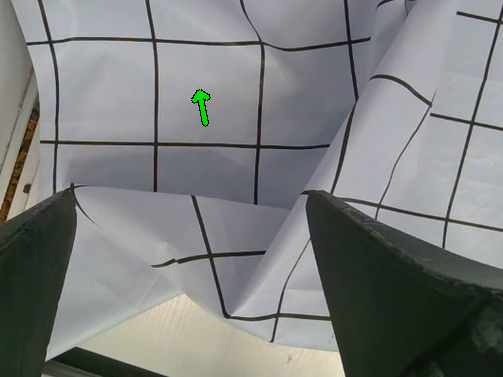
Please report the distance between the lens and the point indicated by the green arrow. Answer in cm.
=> 32.3
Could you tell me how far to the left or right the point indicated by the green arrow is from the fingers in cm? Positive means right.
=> 0.5
